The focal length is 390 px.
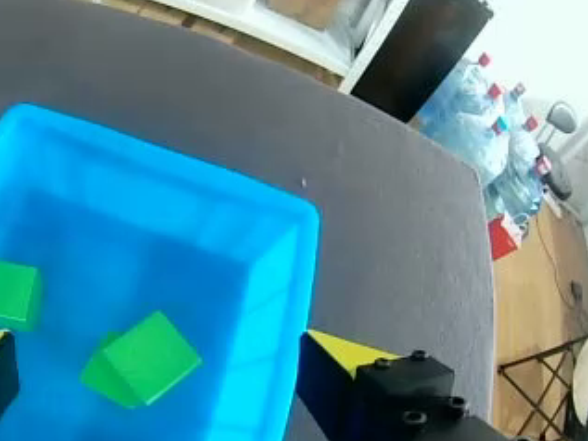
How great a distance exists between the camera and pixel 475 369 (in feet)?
0.996

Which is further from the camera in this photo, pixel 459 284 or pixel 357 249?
pixel 459 284

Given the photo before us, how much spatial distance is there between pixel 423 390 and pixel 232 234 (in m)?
0.158

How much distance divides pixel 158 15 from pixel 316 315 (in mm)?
1463

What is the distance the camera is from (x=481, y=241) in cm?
37.5

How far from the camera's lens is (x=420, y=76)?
1456 millimetres

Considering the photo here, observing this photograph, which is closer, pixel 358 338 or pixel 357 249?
pixel 358 338

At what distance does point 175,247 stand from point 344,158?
171mm

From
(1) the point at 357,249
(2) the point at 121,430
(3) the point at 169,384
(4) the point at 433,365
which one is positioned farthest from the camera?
(1) the point at 357,249

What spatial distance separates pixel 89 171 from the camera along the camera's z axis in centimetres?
18.4

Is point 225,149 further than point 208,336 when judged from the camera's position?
Yes

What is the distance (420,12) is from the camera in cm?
123.0

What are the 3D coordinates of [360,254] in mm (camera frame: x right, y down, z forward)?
(52, 26, 297)

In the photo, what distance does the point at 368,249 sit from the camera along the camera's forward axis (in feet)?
0.991

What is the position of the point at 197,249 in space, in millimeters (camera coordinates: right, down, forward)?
(-58, 18, 233)

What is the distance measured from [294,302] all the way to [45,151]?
14.8 centimetres

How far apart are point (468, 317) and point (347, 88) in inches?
51.84

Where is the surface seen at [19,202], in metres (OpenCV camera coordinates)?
(-0.159, -0.009, 0.190)

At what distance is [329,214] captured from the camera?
11.82 inches

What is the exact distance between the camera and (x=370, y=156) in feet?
1.151

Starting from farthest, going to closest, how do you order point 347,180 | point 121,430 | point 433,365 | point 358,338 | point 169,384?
point 347,180 → point 358,338 → point 121,430 → point 169,384 → point 433,365

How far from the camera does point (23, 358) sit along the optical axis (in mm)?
161

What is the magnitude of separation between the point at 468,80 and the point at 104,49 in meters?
1.399
